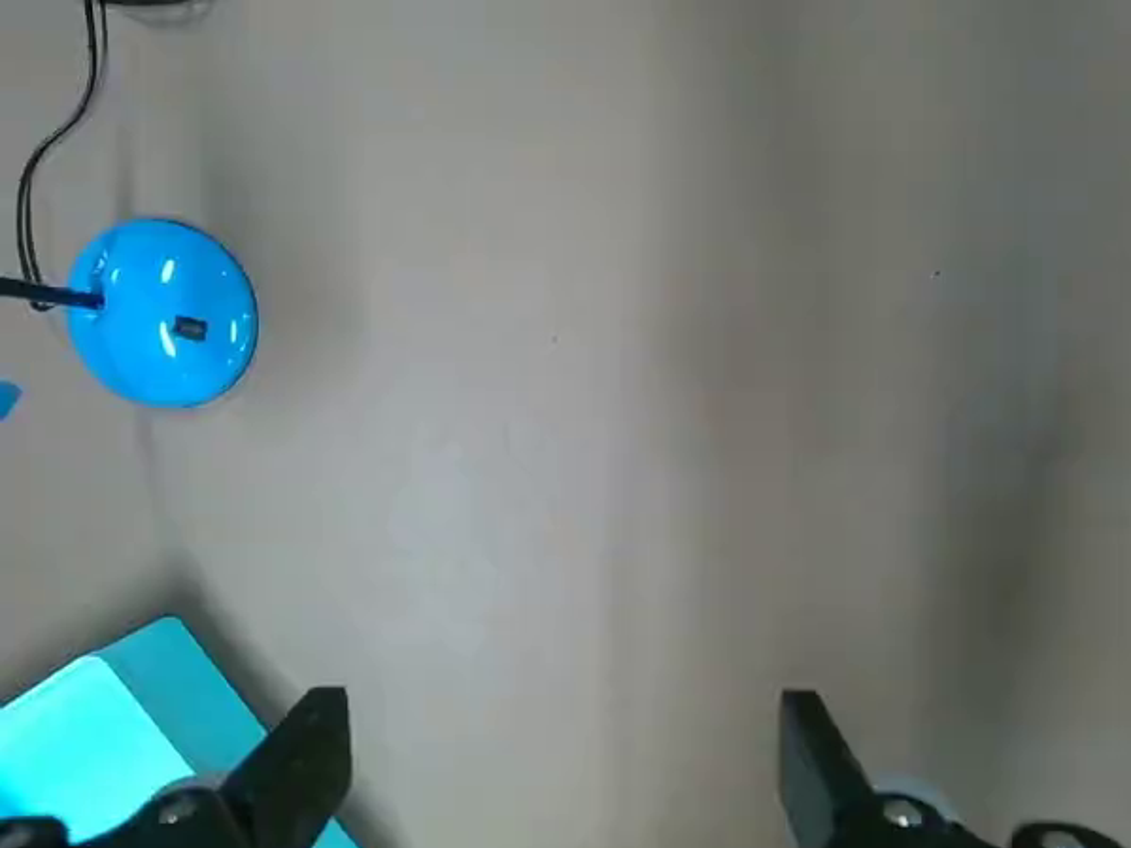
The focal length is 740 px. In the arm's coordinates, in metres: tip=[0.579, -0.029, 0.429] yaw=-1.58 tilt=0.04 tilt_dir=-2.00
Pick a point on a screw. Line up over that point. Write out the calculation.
Screw: at (1060, 845)
Going straight down, the gripper lands at: (585, 449)
Offset right in the picture ≈ 0.063 m
Offset up in the picture ≈ 0.013 m (measured parallel to the ground, though from here the point appears below the landing spot)
Picture right, in the arm's axes = (cos(yaw), sin(yaw)) = (cos(-1.58), sin(-1.58)) = (-0.009, -1.000)
Picture up, in the arm's axes = (-sin(yaw), cos(yaw)) = (1.000, -0.009)
Move = offset right × picture right + offset up × picture up = 0.063 × (-0.009, -1.000) + 0.013 × (1.000, -0.009) = (0.012, -0.063) m
Target = tip + move = (0.579, -0.029) + (0.012, -0.063) = (0.591, -0.092) m
Length of the move = √(0.012² + (-0.063)²) = 0.064 m
Lined up to begin with (within 0.02 m)? 0.064 ≥ 0.02, so no
